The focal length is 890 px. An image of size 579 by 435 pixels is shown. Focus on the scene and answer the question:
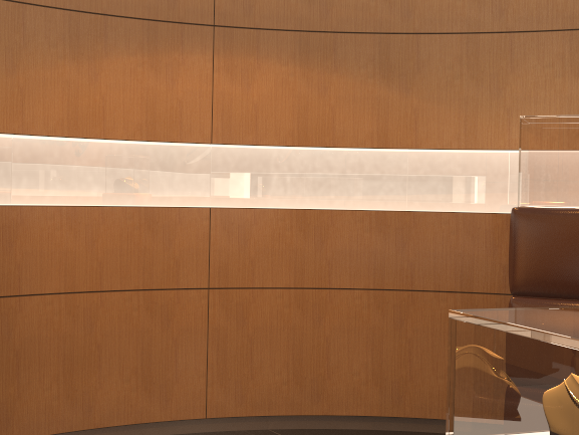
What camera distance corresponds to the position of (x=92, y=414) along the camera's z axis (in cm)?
530

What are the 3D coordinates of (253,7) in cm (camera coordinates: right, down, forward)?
(-23, -134, 568)

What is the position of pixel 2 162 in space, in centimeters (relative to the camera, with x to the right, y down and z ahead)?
(-161, -31, 487)

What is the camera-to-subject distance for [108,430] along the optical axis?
5425 millimetres

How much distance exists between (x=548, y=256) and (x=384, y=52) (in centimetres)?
174

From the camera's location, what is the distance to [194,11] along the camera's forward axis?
554 cm

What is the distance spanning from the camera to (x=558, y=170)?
496cm

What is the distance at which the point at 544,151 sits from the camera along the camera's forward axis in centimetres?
498

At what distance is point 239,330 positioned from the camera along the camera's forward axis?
5.72 metres

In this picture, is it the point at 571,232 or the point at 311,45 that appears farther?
the point at 311,45

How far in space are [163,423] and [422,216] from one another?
213 cm

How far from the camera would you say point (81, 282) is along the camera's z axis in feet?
17.2

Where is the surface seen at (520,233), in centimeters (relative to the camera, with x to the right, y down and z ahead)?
(125, 9, 499)

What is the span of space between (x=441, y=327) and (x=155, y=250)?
1.92 meters

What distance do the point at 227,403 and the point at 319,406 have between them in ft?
2.01

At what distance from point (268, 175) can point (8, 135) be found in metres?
1.69

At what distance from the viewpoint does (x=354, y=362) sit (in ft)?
19.3

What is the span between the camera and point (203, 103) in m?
5.58

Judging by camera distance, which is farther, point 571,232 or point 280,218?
point 280,218

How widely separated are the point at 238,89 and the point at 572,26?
2.11 m

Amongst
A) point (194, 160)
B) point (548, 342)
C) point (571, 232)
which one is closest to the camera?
point (548, 342)

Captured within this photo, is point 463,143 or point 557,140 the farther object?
point 463,143

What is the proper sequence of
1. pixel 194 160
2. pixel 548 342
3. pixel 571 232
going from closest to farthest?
pixel 548 342
pixel 571 232
pixel 194 160
